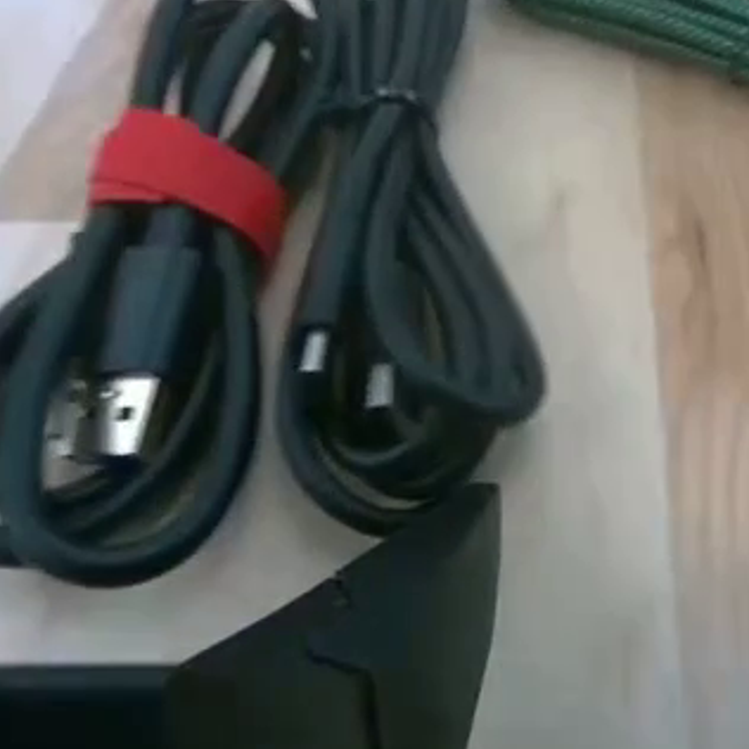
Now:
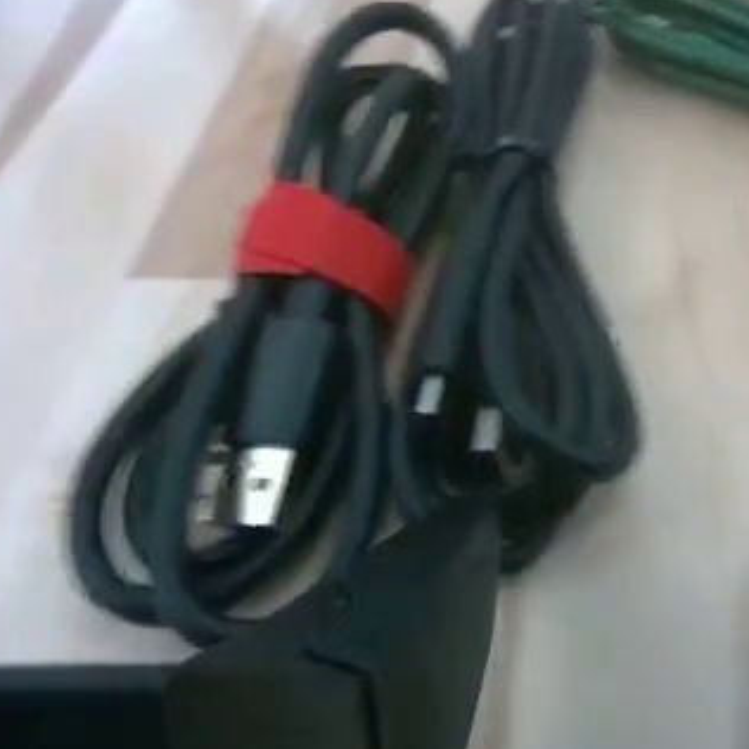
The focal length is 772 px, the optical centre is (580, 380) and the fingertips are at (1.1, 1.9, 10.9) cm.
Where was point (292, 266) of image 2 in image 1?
[151, 193]
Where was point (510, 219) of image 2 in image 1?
[391, 172]
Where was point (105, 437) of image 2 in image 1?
out of view
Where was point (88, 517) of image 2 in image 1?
out of view
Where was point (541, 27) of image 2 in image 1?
out of view
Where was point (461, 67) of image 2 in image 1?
[329, 9]
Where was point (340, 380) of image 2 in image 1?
[208, 306]
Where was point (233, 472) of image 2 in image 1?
[93, 404]
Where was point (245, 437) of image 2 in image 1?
[105, 367]
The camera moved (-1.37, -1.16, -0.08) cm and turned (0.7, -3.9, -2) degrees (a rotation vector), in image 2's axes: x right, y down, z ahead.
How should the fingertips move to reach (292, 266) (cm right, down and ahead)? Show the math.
Same point in image 1: (151, 193)
Lens distortion: small
With the camera's turn undone = (151, 193) rotated by (-0.7, 3.9, 2) degrees = (225, 196)
Shift in y = 196 - 266 = -70 px
Pixels from centre = 196 - 380 = -184 px
Depth = (focal length · move down - pixels from centre · move ahead) / shift = (772 · (-1.16) - (-184) · (-0.08)) / (-70) = (-895.52 - 14.72) / (-70) = -910.24 / (-70) = 13.0 cm
Right of the camera = (x - centre x) · depth / focal length = (292 - 580) · 13.0 / 772 = -4.8 cm
Down from the camera = (y - centre y) · depth / focal length = (266 - 380) · 13.0 / 772 = -1.9 cm
From the fingertips = (right, down, depth) - fingertips = (-4.8, -1.9, 13.0) - (1.1, 1.9, 10.9) = (-5.9, -3.8, 2.1) cm
Between the fingers? no
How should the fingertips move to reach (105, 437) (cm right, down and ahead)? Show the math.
Same point in image 1: out of view, so can't triangulate
Depth by eye ≈ 12.7 cm
Right of the camera = (x - centre x) · depth / focal length = (105 - 580) · 12.7 / 772 = -7.8 cm
Down from the camera = (y - centre y) · depth / focal length = (437 - 380) · 12.7 / 772 = 0.9 cm
From the fingertips = (right, down, depth) - fingertips = (-7.8, 0.9, 12.7) - (1.1, 1.9, 10.9) = (-8.9, -1.0, 1.8) cm
Between the fingers? no
